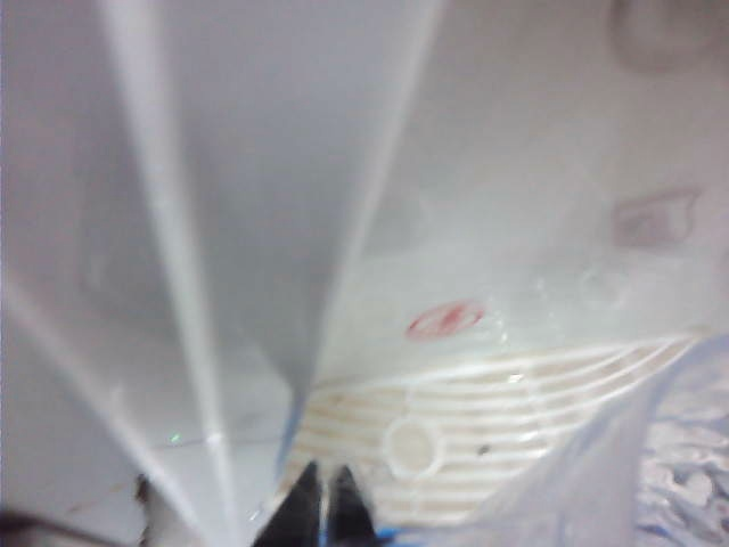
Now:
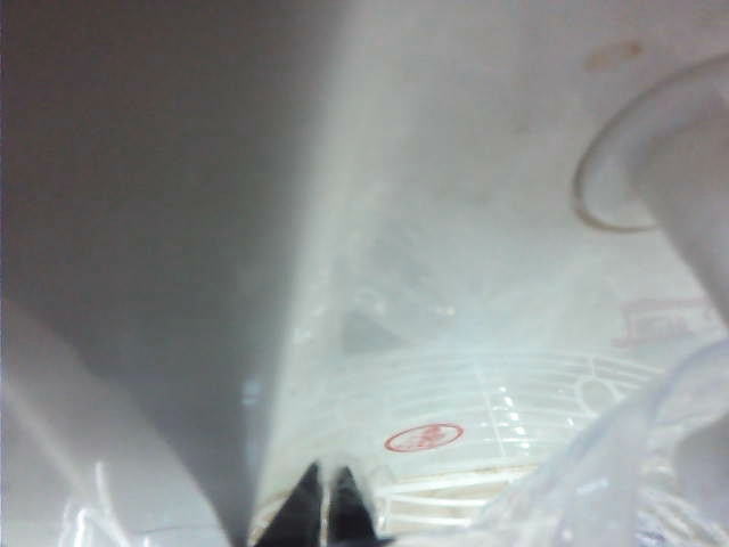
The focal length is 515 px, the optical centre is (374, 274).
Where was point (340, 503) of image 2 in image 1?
on the gripper
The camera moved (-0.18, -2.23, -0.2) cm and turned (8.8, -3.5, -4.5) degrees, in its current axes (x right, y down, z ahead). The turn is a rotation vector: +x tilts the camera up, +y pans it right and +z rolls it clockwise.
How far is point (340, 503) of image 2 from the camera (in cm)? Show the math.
In image 1: it moves with the camera, so can't triangulate
Estimated depth ≈ 8.4 cm
